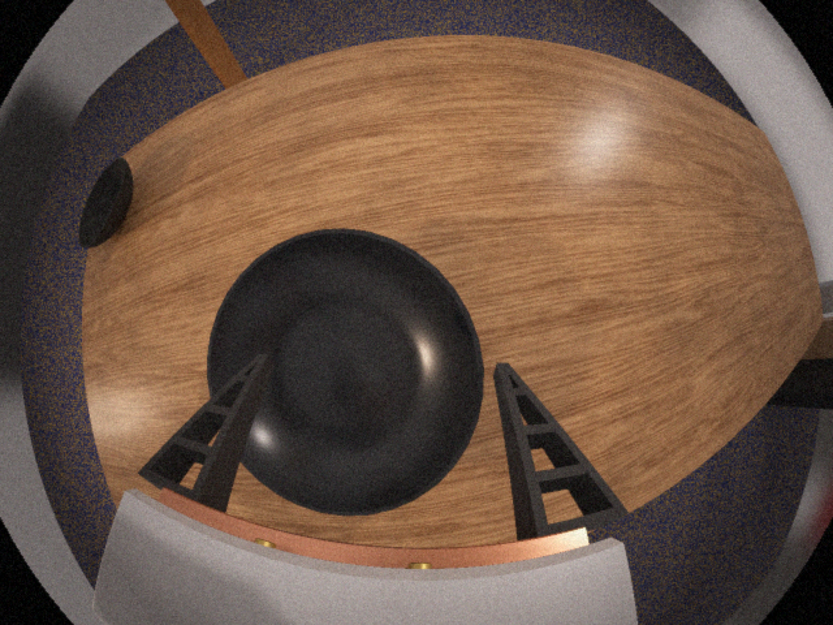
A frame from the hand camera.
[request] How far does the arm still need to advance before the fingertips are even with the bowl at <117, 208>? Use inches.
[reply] 5
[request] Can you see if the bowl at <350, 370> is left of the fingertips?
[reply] Yes.
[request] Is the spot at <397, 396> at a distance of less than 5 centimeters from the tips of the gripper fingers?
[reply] No.
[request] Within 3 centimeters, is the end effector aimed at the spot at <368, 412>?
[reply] No.
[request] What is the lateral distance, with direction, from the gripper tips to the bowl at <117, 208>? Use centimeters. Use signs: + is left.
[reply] 30
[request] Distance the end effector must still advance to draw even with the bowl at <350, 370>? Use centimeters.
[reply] 4
